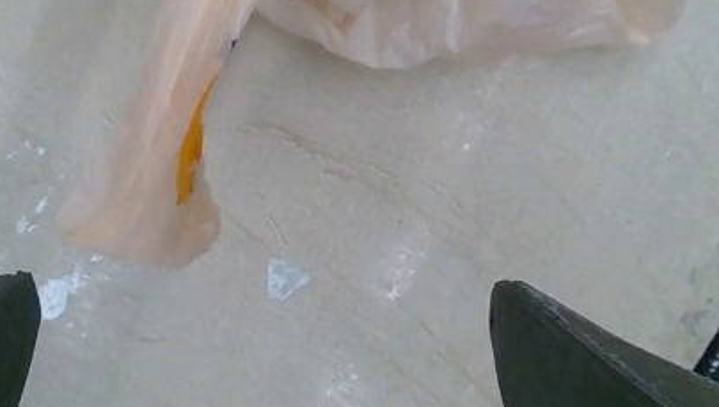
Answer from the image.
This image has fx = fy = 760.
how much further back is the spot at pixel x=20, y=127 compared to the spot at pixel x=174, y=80 0.095 meters.
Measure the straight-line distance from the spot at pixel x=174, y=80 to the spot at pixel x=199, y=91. 0.007 meters.
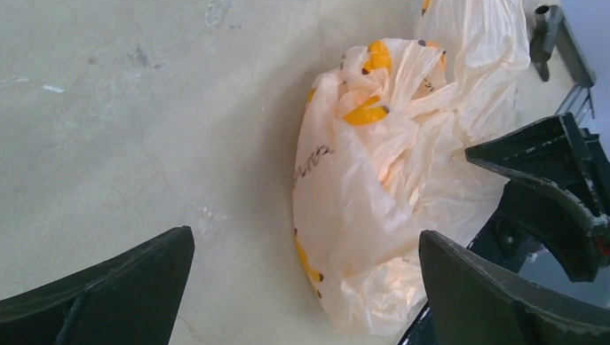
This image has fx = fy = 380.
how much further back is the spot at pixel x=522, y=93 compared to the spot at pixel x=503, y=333 0.466 meters.
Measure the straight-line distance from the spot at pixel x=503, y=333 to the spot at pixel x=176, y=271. 0.101 meters.
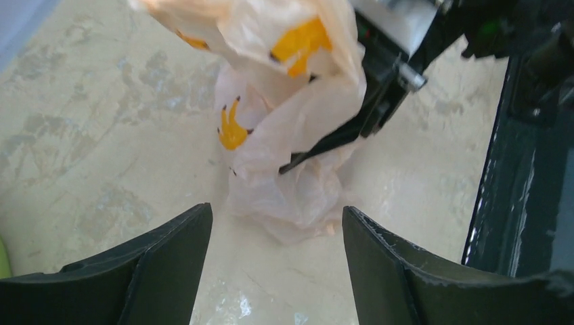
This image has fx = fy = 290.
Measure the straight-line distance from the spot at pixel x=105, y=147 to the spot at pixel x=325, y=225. 0.318 meters.
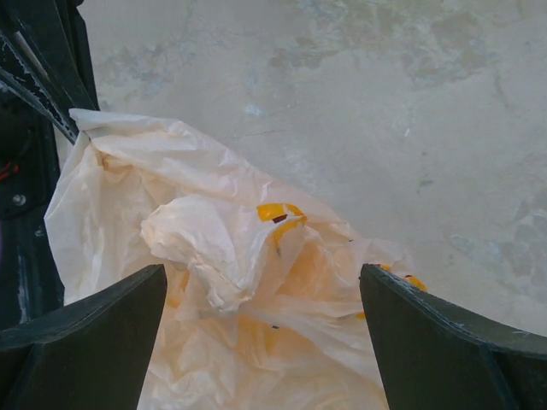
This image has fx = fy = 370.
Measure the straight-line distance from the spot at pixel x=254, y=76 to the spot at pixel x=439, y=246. 0.262 meters.
